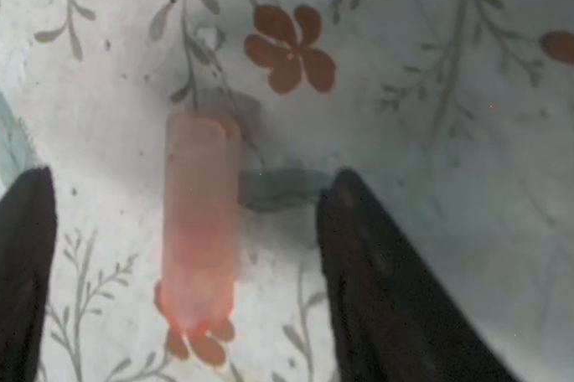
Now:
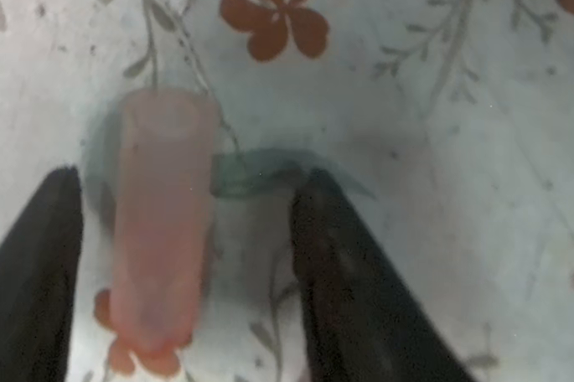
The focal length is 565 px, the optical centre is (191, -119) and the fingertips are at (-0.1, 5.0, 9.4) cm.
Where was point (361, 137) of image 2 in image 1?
[370, 164]
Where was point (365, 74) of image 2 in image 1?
[370, 108]
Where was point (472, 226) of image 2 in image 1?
[479, 256]
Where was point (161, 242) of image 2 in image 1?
[199, 241]
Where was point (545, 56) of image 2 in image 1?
[535, 99]
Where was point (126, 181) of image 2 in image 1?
[171, 186]
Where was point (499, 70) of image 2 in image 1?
[492, 111]
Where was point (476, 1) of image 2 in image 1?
[465, 47]
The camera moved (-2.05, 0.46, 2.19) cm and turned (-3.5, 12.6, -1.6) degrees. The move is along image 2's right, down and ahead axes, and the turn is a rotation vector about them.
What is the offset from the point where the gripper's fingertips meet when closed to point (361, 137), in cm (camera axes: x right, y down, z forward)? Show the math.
Same point in image 1: (370, 164)
Lens distortion: small
With the camera's turn undone = (370, 164) rotated by (3.5, -12.6, 1.6) degrees = (230, 114)
Shift in x = 230 − 361 = -131 px
Pixels from centre = 230 − 191 = 39 px
Depth = (focal length × move right − pixels from centre × move ahead) / shift = (565 × (-2.05) − 39 × 2.19) / (-131) = (-1158.25 − 85.41) / (-131) = -1243.66 / (-131) = 9.5 cm
Right of the camera ≈ 2.9 cm
Down from the camera ≈ 4.1 cm
From the fingertips = (right, down, depth) − fingertips = (2.9, 4.1, 9.5) − (-0.1, 5.0, 9.4) = (3.0, -0.9, 0.1) cm
Between the fingers? maybe
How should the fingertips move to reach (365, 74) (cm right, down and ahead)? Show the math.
Same point in image 1: (370, 108)
Lens distortion: small
With the camera's turn undone = (370, 108) rotated by (3.5, -12.6, 1.6) degrees = (232, 63)
Shift in x = 232 − 365 = -133 px
Pixels from centre = 232 − 191 = 41 px
Depth = (focal length × move right − pixels from centre × move ahead) / shift = (565 × (-2.05) − 41 × 2.19) / (-133) = (-1158.25 − 89.79) / (-133) = -1248.04 / (-133) = 9.4 cm
Right of the camera ≈ 2.9 cm
Down from the camera ≈ 3.0 cm
From the fingertips = (right, down, depth) − fingertips = (2.9, 3.0, 9.4) − (-0.1, 5.0, 9.4) = (3.0, -2.0, 0.0) cm
Between the fingers? no
